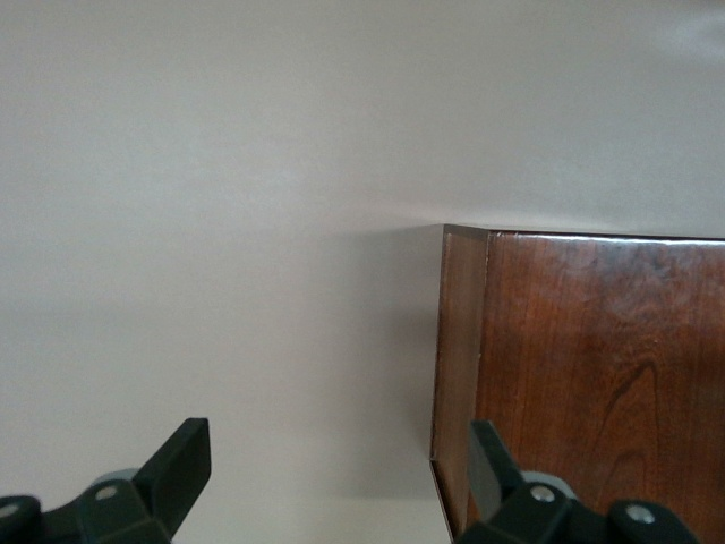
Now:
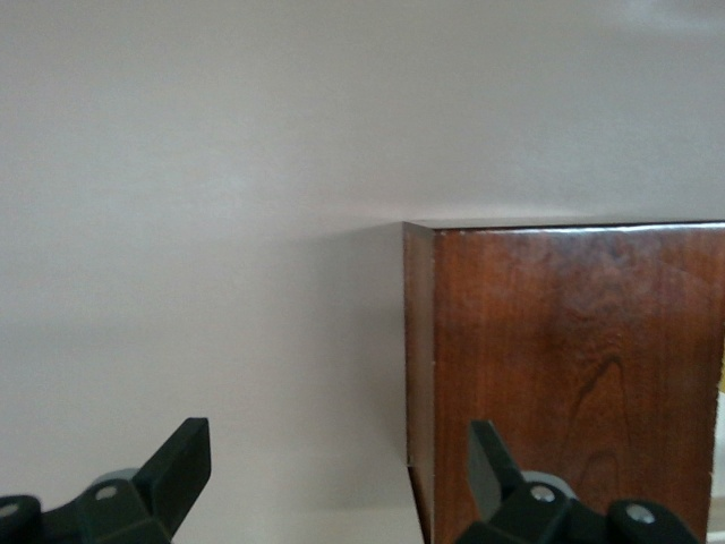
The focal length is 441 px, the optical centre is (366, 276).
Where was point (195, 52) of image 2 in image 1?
[259, 51]
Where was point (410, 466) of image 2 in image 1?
[434, 460]
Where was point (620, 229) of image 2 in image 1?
[664, 242]
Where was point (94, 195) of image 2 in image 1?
[152, 179]
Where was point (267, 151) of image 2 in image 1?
[320, 148]
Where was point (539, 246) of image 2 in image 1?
[587, 252]
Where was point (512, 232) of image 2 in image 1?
[562, 238]
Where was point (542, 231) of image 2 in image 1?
[590, 239]
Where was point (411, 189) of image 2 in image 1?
[454, 194]
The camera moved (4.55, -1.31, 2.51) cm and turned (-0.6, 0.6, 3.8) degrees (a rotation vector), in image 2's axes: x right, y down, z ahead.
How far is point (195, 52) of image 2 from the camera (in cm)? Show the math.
Match in image 1: (259, 51)
Lens distortion: small
With the camera's turn undone = (259, 51) rotated by (0.6, -0.6, -3.8) degrees = (239, 52)
Parallax in x = 239 - 195 = 44 px
Pixels from centre = 239 - 366 = -127 px
Depth = (focal length × move right - pixels from centre × move ahead) / parallax = (441 × 4.55 - (-127) × 2.51) / 44 = (2006.55 - (-318.77)) / 44 = 2325.32 / 44 = 52.8 cm
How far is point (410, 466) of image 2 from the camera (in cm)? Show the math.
Match in image 1: (434, 460)
Lens distortion: small
With the camera's turn undone = (434, 460) rotated by (0.6, -0.6, -3.8) degrees = (441, 450)
Parallax in x = 441 - 410 = 31 px
Pixels from centre = 441 - 366 = 75 px
Depth = (focal length × move right - pixels from centre × move ahead) / parallax = (441 × 4.55 - 75 × 2.51) / 31 = (2006.55 - 188.25) / 31 = 1818.3 / 31 = 58.7 cm
